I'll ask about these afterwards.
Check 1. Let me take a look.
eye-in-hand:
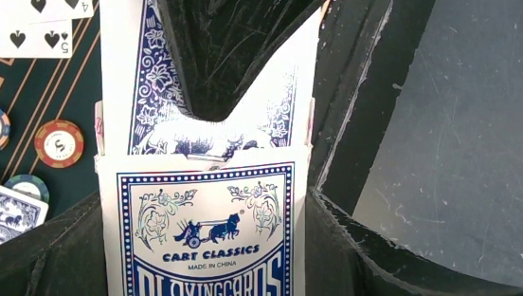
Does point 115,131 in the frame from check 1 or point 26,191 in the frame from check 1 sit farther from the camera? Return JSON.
{"answer": "point 26,191 in the frame from check 1"}
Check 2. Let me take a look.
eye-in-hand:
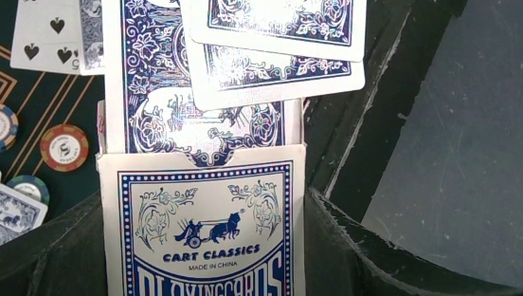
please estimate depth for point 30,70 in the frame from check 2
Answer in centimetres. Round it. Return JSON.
{"answer_cm": 36}
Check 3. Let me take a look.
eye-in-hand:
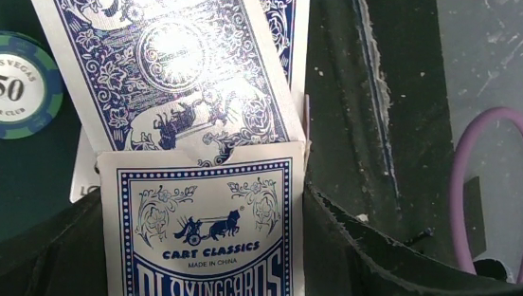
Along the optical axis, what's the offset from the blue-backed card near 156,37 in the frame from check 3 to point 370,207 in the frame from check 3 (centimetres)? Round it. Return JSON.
{"answer_cm": 14}
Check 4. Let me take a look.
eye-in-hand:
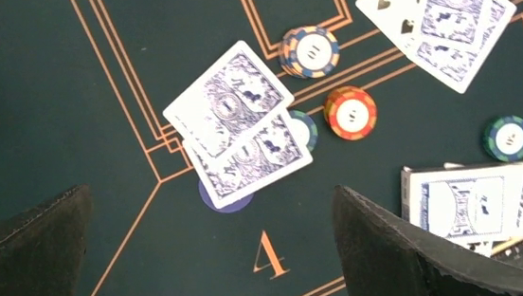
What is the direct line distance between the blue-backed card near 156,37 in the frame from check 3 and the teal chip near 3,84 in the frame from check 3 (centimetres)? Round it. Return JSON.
{"answer_cm": 7}
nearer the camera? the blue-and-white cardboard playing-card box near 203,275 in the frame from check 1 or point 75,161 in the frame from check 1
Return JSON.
{"answer": "blue-and-white cardboard playing-card box near 203,275 in the frame from check 1"}
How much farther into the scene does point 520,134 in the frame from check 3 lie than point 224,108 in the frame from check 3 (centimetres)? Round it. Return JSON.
{"answer_cm": 17}
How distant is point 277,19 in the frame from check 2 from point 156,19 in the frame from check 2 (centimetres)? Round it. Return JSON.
{"answer_cm": 4}
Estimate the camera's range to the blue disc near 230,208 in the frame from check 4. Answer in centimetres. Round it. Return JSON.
{"answer_cm": 35}
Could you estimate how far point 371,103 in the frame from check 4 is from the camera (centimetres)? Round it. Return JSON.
{"answer_cm": 34}
